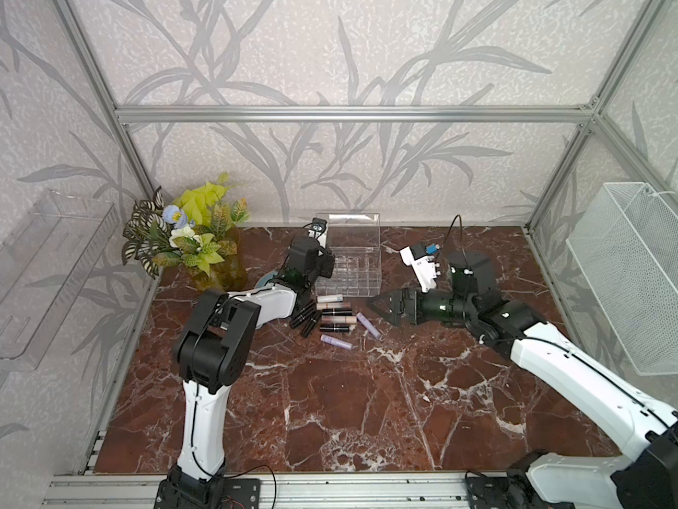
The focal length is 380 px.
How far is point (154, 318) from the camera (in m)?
1.022
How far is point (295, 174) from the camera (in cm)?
113.3
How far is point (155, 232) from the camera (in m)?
0.896
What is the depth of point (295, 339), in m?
0.978
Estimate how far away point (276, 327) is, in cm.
100.0
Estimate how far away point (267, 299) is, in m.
0.659
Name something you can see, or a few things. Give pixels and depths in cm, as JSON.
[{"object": "artificial plant in vase", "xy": [194, 233], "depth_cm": 89.2}]
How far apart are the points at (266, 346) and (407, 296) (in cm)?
44.6
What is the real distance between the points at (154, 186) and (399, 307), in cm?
85.5
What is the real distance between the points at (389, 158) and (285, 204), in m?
0.353
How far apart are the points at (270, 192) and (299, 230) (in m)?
0.148
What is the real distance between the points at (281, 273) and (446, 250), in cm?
57.1
